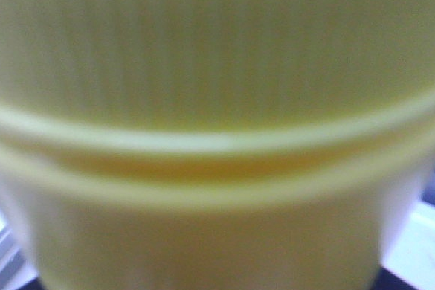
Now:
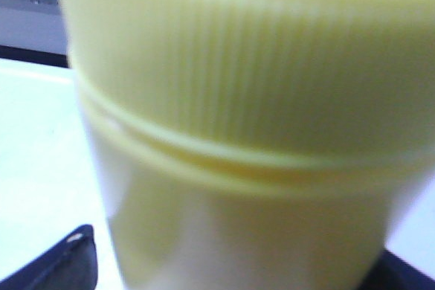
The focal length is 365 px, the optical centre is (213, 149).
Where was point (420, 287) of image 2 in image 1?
on the gripper
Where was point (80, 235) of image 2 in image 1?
on the gripper
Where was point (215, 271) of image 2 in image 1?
out of view
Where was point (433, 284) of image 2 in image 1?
on the gripper
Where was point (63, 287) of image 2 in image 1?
on the gripper
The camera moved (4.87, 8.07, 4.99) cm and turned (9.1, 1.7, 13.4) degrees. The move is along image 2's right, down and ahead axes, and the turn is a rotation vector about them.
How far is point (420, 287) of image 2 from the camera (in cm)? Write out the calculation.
Match in image 1: it moves with the camera, so can't triangulate
Estimated depth ≈ 7.7 cm
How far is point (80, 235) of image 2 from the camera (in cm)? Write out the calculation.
Match in image 1: it moves with the camera, so can't triangulate
Estimated depth ≈ 10.1 cm
